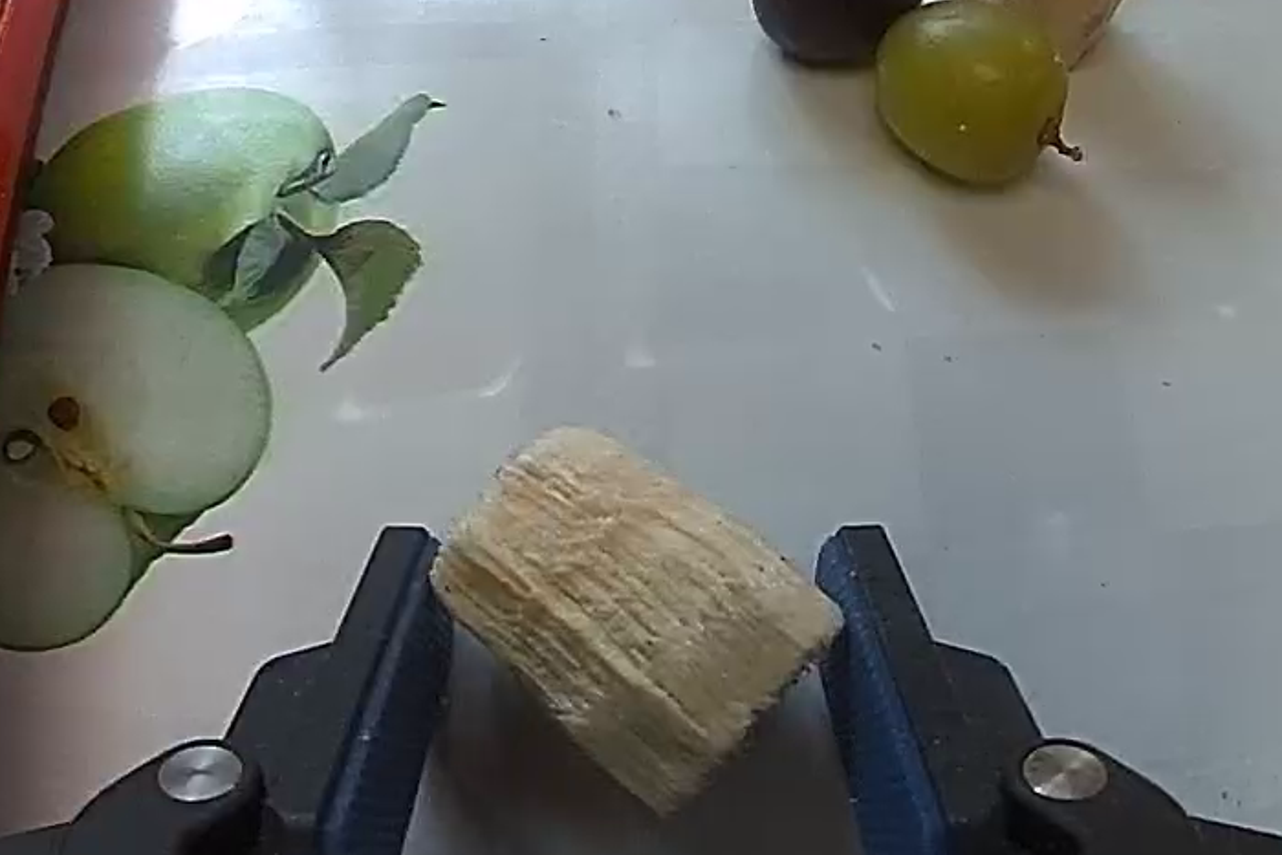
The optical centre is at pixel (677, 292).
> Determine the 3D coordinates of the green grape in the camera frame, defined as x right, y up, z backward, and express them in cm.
(4.6, 2.4, -14.7)
